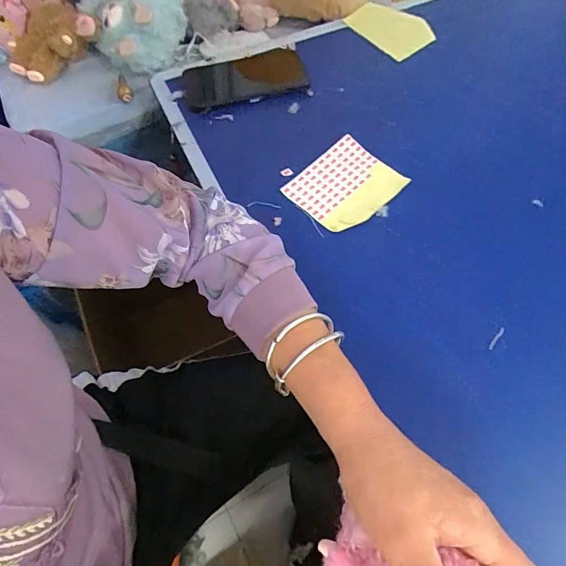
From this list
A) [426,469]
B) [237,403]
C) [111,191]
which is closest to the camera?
[426,469]

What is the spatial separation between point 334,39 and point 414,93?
159mm

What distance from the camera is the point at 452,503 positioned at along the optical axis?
216mm

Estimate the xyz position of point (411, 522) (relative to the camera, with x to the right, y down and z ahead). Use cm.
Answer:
(6.8, 12.8, 20.5)

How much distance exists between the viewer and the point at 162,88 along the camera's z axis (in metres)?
0.508

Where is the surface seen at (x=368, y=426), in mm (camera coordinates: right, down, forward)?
(54, 91, 243)

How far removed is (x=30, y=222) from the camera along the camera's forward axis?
0.216m

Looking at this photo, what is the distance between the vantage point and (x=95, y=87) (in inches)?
21.98

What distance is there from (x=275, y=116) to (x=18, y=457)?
438 mm

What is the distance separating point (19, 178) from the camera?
21.3cm

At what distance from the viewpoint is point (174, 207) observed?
29.5cm

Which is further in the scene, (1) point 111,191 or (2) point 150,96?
(2) point 150,96

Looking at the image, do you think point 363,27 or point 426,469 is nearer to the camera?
point 426,469

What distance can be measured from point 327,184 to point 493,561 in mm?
367

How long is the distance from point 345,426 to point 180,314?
692 mm

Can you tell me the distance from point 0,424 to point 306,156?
0.392 metres

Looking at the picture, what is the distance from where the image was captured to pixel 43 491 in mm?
239

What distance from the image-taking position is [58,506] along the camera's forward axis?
0.837 feet

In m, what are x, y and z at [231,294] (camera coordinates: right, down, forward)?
(-0.041, 0.009, 0.301)

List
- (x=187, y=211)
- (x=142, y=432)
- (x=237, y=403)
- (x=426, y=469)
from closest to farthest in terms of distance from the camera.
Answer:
(x=426, y=469) < (x=187, y=211) < (x=142, y=432) < (x=237, y=403)

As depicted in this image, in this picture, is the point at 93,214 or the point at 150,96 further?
the point at 150,96

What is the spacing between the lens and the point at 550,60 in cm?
55.0
